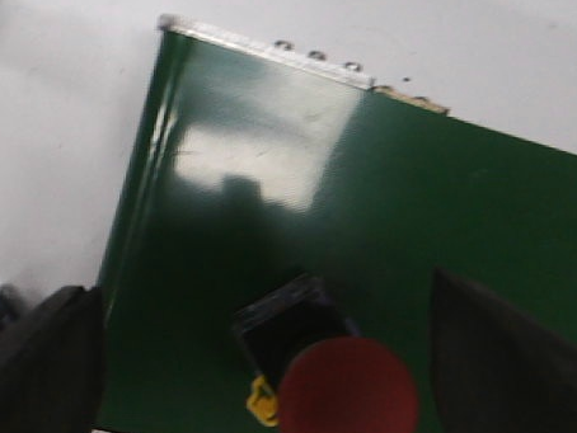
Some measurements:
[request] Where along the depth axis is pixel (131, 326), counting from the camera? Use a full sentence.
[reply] Measured from the camera, pixel (131, 326) is 9.0 in away.
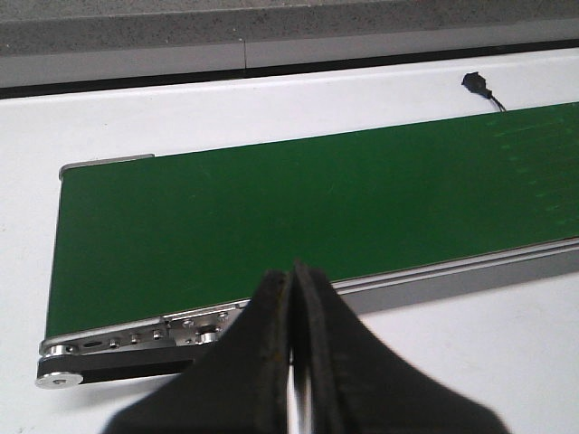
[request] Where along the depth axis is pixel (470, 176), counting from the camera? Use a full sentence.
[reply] Measured from the camera, pixel (470, 176) is 15.4 in away.
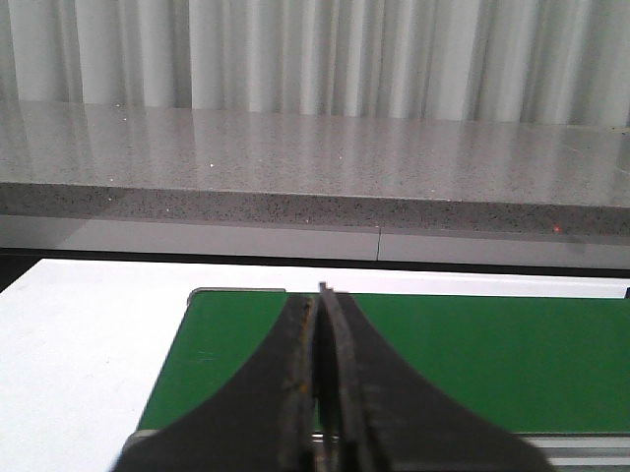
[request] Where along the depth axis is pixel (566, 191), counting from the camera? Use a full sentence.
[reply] Measured from the camera, pixel (566, 191) is 24.2 in away.
